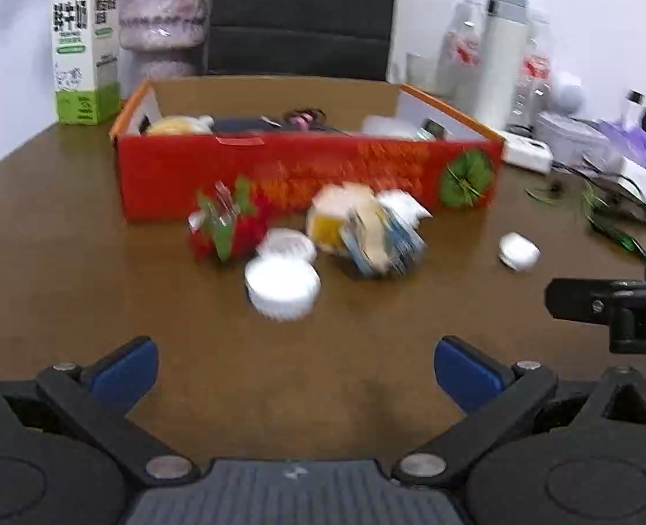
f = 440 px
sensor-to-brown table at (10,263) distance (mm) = 250
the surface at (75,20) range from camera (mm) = 425
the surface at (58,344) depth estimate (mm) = 202
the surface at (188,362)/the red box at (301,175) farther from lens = red box at (301,175)
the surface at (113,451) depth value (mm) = 63
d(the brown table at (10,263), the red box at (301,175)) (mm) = 227
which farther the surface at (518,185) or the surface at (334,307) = surface at (518,185)
